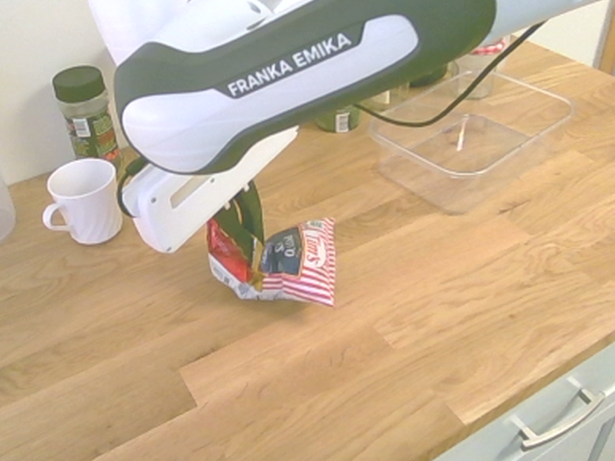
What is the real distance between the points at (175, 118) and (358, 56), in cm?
12.4
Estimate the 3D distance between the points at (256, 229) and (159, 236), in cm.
13.7
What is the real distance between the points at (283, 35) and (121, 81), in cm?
12.7
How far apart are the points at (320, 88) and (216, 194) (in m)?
0.279
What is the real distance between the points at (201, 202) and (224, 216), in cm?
4.7
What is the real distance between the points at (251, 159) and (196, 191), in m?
0.072
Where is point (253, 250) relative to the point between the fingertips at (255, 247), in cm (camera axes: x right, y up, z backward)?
-0.1, -0.2, 1.7
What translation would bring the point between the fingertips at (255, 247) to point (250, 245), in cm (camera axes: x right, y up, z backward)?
-0.5, 0.4, 2.3
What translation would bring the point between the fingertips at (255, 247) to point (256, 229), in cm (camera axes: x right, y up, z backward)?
0.2, 2.1, 2.2
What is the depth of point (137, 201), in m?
0.553
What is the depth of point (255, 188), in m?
0.653
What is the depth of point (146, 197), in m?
0.548
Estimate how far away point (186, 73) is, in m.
0.373
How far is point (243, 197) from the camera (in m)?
0.646
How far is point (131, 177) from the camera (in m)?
0.544
